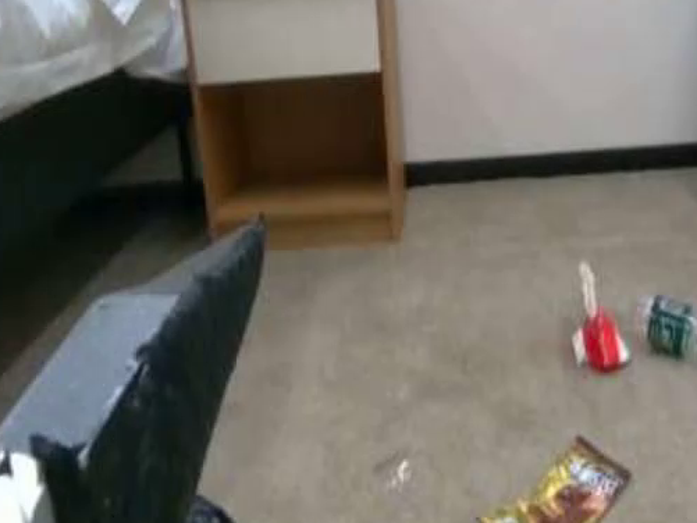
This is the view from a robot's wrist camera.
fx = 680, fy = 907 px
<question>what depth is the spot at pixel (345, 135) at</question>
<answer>1.710 m</answer>
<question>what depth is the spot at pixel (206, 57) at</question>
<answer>1.410 m</answer>
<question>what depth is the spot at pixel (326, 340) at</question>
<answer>1.155 m</answer>
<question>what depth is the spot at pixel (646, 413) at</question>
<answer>0.872 m</answer>
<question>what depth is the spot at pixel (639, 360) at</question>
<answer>0.973 m</answer>
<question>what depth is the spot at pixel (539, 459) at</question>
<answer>0.833 m</answer>
